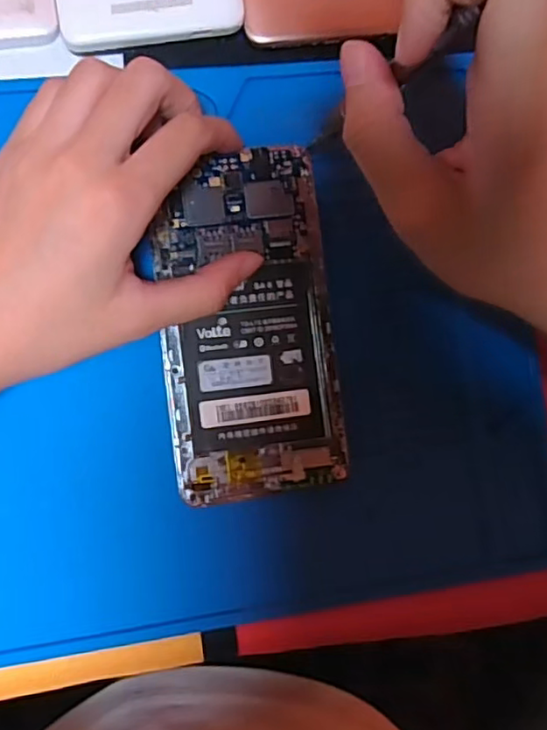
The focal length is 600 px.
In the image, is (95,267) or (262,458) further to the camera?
(262,458)

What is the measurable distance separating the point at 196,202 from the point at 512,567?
0.21 metres

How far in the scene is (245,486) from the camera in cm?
24.5

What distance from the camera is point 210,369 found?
24.0 cm

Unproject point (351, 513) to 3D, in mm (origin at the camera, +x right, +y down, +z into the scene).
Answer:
(30, 61, 260)

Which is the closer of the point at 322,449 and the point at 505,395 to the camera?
the point at 322,449

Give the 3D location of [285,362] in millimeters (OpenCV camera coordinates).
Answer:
(3, -2, 250)

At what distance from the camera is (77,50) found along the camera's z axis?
0.757 feet

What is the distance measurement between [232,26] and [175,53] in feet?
0.09

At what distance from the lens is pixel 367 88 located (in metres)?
0.18

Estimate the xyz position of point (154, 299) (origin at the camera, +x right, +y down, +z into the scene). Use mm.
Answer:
(-45, -24, 212)

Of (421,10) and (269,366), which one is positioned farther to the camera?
(269,366)

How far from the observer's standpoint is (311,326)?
0.825 ft

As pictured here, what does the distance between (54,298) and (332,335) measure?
11.5 centimetres

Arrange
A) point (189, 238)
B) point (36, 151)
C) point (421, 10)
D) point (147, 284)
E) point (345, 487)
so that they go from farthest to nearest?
point (345, 487), point (189, 238), point (147, 284), point (36, 151), point (421, 10)

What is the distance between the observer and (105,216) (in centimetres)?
18.5

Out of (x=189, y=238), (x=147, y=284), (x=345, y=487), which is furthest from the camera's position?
(x=345, y=487)

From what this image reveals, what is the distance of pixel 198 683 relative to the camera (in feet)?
1.18

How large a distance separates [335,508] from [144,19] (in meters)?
0.22

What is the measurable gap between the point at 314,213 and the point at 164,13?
0.332ft

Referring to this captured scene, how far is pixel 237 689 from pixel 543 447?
0.22 meters

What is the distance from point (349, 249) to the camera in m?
0.26

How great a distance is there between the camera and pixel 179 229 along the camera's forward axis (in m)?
0.23
